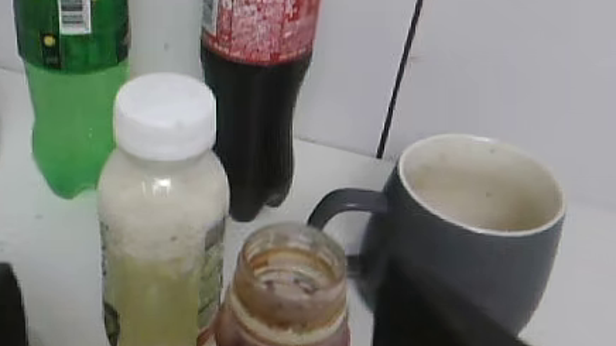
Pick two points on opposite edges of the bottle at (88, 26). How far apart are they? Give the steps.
Actual size ≈ 5.8 cm
Endpoints: (17, 29), (128, 25)
Size in pixels = √((128 − 17)² + (29 − 25)²) = 111 px
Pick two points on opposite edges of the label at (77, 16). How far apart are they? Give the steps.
Actual size ≈ 5.7 cm
Endpoints: (16, 16), (127, 16)
Size in pixels = 127 − 16 = 111 px
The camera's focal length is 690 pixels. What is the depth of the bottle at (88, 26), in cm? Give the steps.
Depth = focal length × actual size / size in pixels = 690 × 5.8 / 111 = 36.1 cm
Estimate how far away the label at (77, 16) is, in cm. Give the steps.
Depth = focal length × actual size / size in pixels = 690 × 5.7 / 111 = 35.4 cm
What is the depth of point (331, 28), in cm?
43.6
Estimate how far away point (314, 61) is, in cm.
45.4
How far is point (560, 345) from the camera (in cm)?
35.4
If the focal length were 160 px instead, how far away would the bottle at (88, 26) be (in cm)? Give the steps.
Depth = focal length × actual size / size in pixels = 160 × 5.8 / 111 = 8.4 cm
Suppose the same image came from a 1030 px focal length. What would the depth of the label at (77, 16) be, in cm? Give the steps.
Depth = focal length × actual size / size in pixels = 1030 × 5.7 / 111 = 52.9 cm
